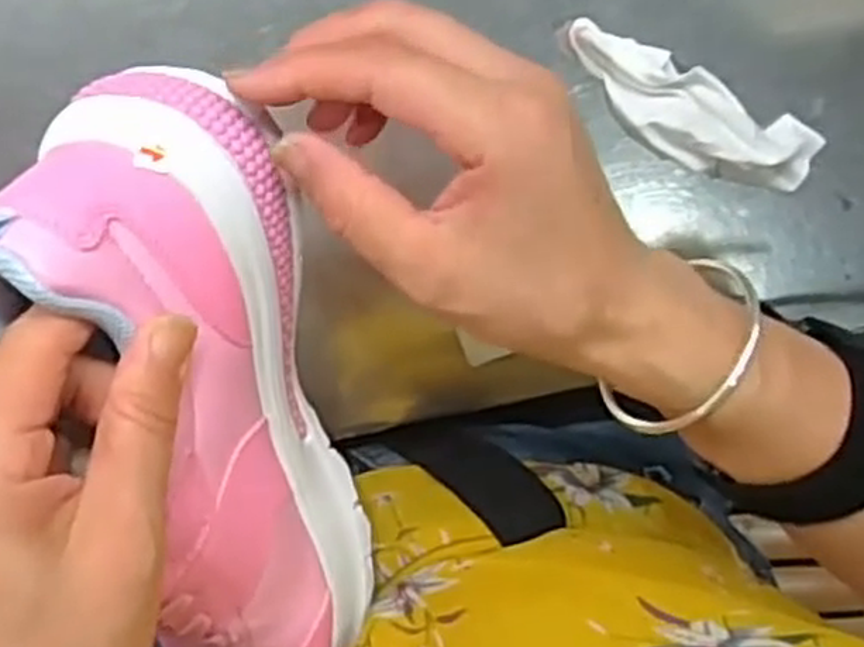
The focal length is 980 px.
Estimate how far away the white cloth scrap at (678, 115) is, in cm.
45.2
